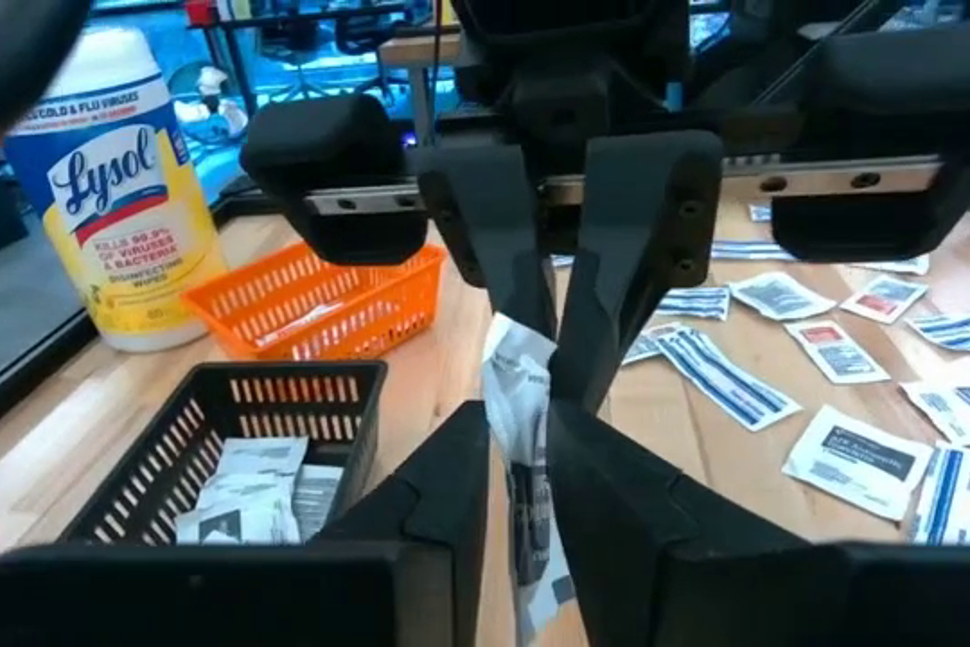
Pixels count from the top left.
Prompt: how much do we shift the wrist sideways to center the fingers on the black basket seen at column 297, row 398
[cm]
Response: 10.6 cm to the left

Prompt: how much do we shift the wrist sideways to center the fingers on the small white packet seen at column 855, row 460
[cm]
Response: 18.5 cm to the right

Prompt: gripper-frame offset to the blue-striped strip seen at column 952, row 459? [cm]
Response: 22.8 cm to the right, 10.1 cm down, 14.9 cm forward

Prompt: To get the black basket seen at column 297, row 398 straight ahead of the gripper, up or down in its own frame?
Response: down

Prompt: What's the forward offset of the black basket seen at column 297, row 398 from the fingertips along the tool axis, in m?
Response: about 0.195 m

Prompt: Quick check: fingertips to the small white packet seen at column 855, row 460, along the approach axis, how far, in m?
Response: about 0.154 m

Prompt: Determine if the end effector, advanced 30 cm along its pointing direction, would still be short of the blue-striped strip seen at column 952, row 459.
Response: no

